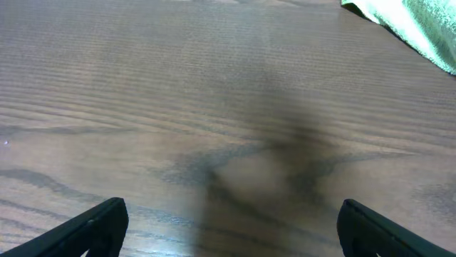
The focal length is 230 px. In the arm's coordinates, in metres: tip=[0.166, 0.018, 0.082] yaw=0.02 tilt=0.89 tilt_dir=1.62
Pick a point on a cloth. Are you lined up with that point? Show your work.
Cloth: pixel (420, 20)
Spot straight below the gripper: (231, 222)
Error right in the picture ~ 0.195 m
Error up in the picture ~ 0.194 m
Picture right, in the arm's axes = (cos(yaw), sin(yaw)) = (cos(0.02), sin(0.02)) = (1.000, 0.020)
Picture up, in the arm's axes = (-sin(yaw), cos(yaw)) = (-0.020, 1.000)
Move = error right * picture right + error up * picture up = 0.195 * (1.000, 0.020) + 0.194 * (-0.020, 1.000) = (0.191, 0.198) m
Target = tip + move = (0.166, 0.018) + (0.191, 0.198) = (0.357, 0.216) m
Length of the move = sqrt(0.191**2 + 0.198**2) = 0.275 m
Lined up (within 0.02 m)? 0.275 >= 0.02, so no
